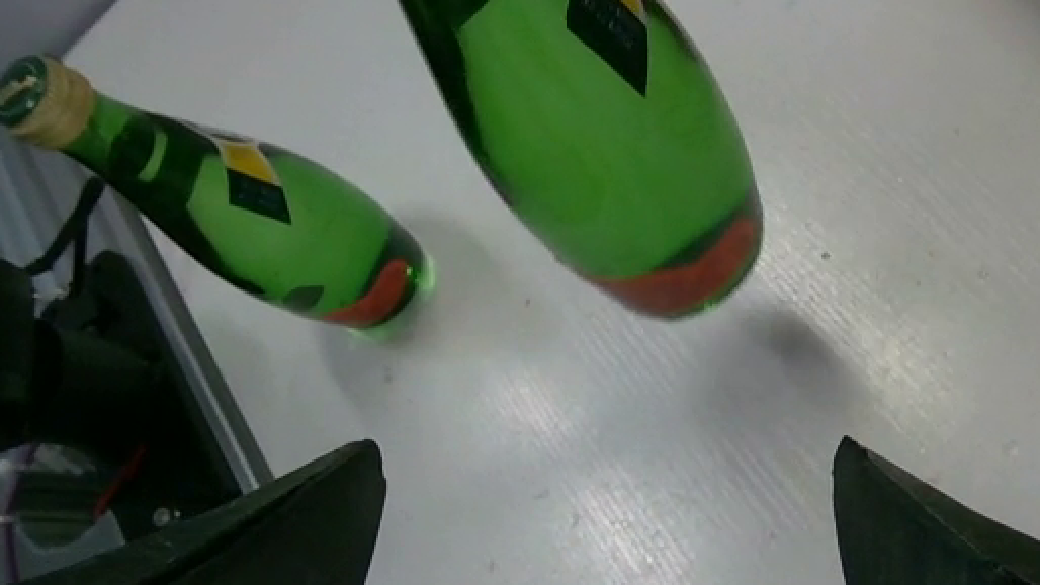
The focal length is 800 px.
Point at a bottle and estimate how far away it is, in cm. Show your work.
Position in the image: (294, 235)
Edges: (182, 246), (238, 135)
Size in the image = √((238 − 182)² + (246 − 135)²) = 124 px
Physical size ≈ 4.9 cm
Depth = focal length × physical size ÷ size in the image = 800 × 4.9 ÷ 124 = 31.6 cm
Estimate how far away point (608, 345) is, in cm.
36.9
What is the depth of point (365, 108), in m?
0.457
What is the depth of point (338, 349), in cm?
42.3
